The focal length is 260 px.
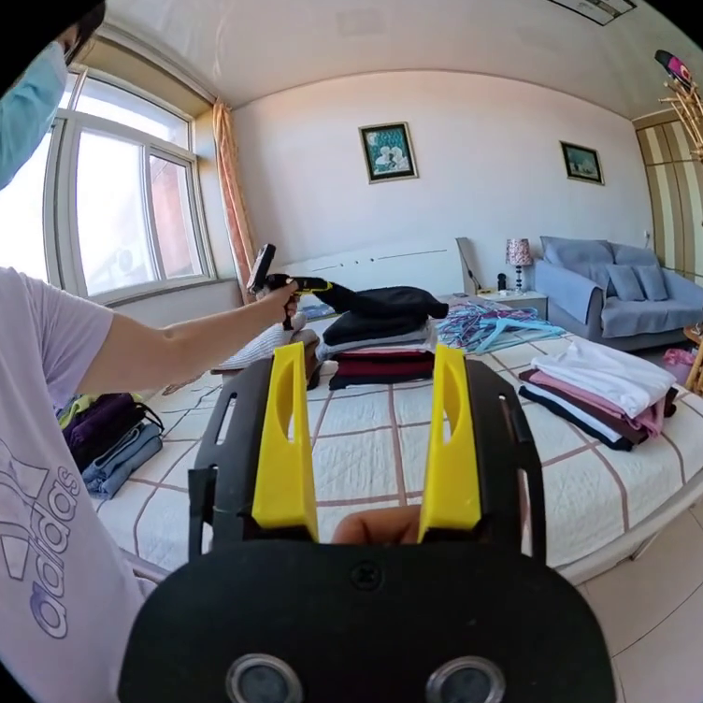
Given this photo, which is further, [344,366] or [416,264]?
[416,264]

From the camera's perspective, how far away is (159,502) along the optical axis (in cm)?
38.6

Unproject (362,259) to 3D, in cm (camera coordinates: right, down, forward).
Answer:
(8.3, -77.8, 216.3)

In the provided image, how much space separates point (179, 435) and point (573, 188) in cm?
334.8

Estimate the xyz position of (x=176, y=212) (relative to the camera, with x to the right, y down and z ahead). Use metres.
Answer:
(-1.534, -1.237, 1.859)

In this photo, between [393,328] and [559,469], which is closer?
[559,469]

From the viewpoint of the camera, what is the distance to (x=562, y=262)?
1699mm

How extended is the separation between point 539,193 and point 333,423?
8.801ft

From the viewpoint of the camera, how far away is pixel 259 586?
0.038 metres

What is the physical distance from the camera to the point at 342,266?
219.9 cm

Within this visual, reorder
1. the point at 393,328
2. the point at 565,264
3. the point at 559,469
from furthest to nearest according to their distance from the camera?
the point at 565,264 → the point at 393,328 → the point at 559,469

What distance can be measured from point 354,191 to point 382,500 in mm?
2325

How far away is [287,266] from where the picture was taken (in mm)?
2266

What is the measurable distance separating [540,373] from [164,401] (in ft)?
4.224

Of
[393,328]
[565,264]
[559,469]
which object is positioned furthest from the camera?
[565,264]

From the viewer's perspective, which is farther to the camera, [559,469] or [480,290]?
[480,290]

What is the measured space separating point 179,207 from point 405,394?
2.531m

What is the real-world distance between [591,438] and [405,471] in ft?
1.109

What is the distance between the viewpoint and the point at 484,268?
6.809 ft

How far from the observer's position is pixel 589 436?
32.3 centimetres

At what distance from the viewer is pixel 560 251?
1722mm

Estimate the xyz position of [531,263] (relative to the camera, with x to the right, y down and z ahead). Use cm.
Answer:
(149.8, -79.0, 185.1)

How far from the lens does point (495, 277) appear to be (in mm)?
2080
